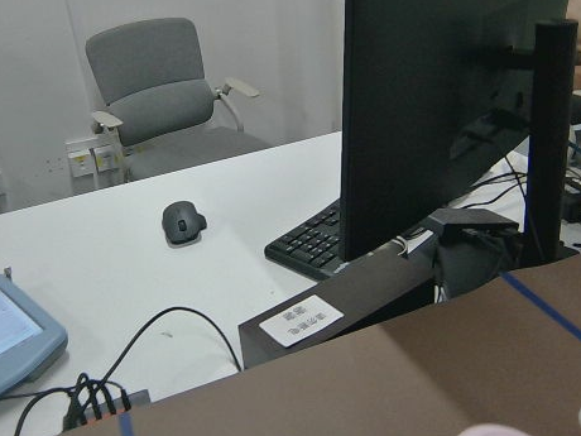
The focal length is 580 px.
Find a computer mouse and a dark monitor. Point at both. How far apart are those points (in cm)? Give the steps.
Computer mouse: pixel (182, 223), depth ≈ 94.1 cm
Dark monitor: pixel (446, 1), depth ≈ 56.7 cm
Offset in the image plane ≈ 38.5 cm
Depth offset = 94.1 − 56.7 = 37.4 cm
Total distance = √(offset in the image plane² + depth offset²) = √(38.5² + 37.4²) = 53.7 cm
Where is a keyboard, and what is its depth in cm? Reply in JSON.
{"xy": [306, 249], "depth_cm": 84.9}
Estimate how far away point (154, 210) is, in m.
1.048
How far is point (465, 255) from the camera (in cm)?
74.4
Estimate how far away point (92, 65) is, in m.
2.082
